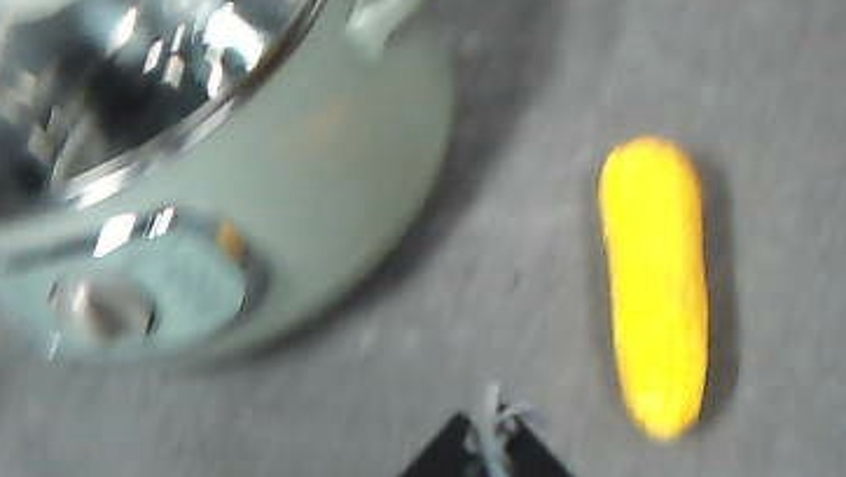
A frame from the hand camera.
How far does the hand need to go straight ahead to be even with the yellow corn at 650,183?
~29.0 cm
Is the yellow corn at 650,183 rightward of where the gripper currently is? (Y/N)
Y
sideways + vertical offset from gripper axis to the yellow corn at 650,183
right by 6.4 cm; down by 6.3 cm
